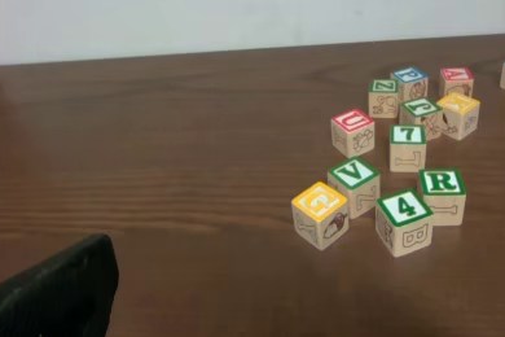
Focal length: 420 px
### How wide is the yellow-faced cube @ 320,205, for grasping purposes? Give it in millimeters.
The yellow-faced cube @ 320,205 measures 44mm across.

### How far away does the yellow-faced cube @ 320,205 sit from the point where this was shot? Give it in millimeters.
Along the camera's viewing axis, the yellow-faced cube @ 320,205 is 296mm out.

